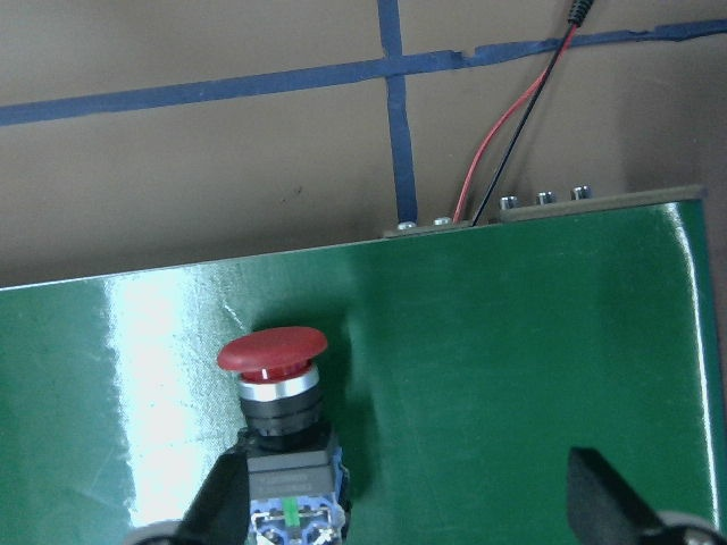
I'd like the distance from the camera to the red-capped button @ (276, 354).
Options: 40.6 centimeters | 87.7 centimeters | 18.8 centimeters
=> 18.8 centimeters
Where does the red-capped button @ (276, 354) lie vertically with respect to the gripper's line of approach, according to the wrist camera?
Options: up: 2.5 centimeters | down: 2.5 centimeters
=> up: 2.5 centimeters
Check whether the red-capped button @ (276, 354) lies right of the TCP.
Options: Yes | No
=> No
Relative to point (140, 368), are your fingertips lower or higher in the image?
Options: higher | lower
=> lower
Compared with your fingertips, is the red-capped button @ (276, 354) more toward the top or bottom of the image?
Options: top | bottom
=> top
